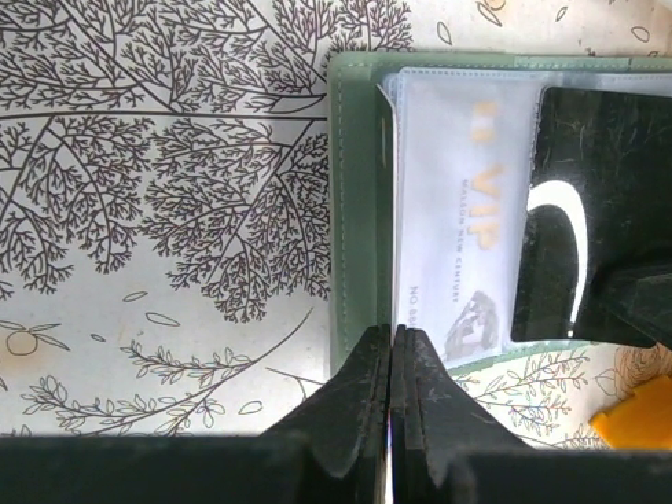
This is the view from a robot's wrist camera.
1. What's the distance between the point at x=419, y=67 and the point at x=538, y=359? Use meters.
About 0.118 meters
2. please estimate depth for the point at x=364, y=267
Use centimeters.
About 17.7 centimeters
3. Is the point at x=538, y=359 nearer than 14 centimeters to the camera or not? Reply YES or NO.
NO
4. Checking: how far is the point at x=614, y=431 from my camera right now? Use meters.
About 0.229 meters
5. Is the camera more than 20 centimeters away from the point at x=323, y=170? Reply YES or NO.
NO
